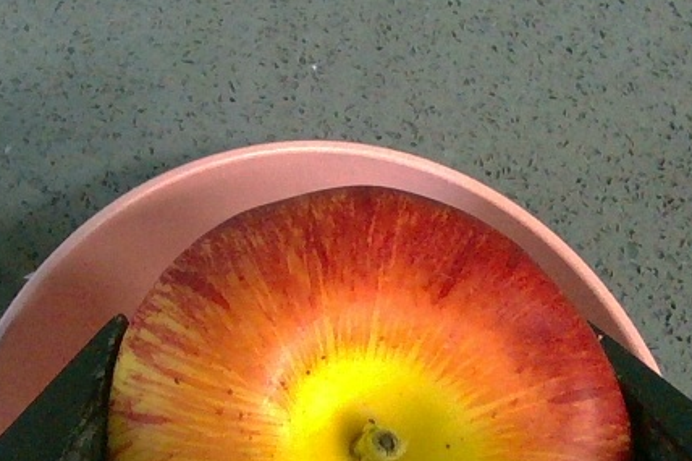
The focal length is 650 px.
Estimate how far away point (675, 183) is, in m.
0.204
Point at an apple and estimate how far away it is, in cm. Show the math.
Position in the image: (358, 382)
Edge pixels: (115, 376), (615, 376)
Apparent span = 615 - 115 = 500 px
True span ≈ 6.0 cm
Depth = focal length × true span / apparent span = 650 × 6.0 / 500 = 7.8 cm
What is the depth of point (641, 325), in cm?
18.4
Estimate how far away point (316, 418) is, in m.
0.074
